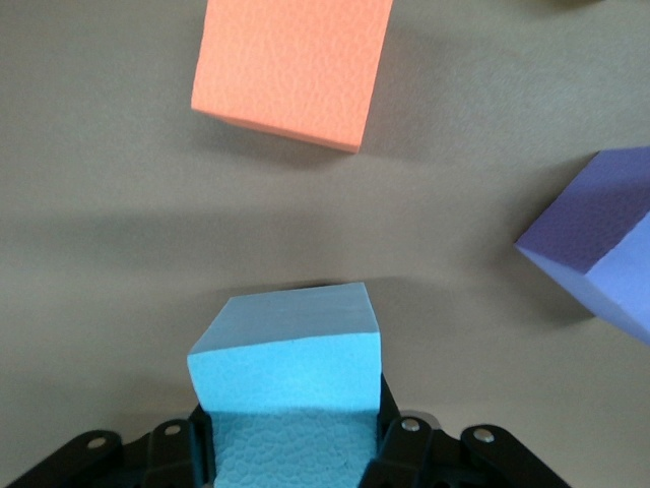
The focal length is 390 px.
the light blue block located at x=289, y=408 → the spot at pixel x=335, y=74 length (centimetres) = 10.7
depth at the spot at pixel x=453, y=250 (centimetres) = 19.8
the light blue block located at x=289, y=408 distance to camera (centimetres) = 12.2
depth reading for the spot at pixel x=430, y=343 (centimetres) = 20.8
the spot at pixel x=562, y=153 to the spot at pixel x=335, y=74 depth separation (centimetres) = 5.9
camera depth of the spot at pixel x=404, y=228 (centimetres) = 19.8
viewer distance to the spot at pixel x=540, y=75 (centimetres) = 18.1
